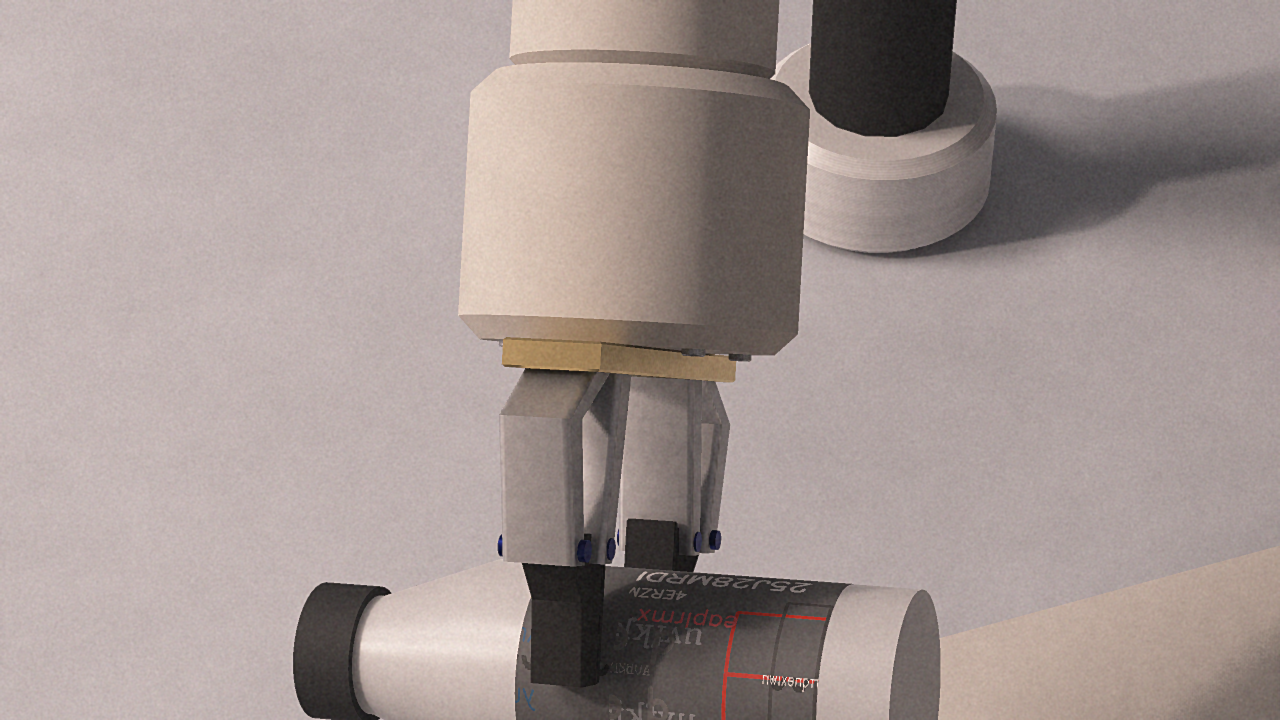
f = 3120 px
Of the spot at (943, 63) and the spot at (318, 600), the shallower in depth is the spot at (318, 600).
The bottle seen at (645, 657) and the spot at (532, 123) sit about 11.2 centimeters from each other.
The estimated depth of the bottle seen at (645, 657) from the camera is 64.1 centimeters.
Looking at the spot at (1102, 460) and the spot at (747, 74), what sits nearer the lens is the spot at (747, 74).
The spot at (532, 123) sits 63.9 centimeters from the camera.
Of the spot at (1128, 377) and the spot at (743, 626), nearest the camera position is the spot at (743, 626).
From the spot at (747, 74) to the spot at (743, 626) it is 11.5 centimeters.
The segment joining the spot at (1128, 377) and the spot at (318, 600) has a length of 29.0 centimeters.
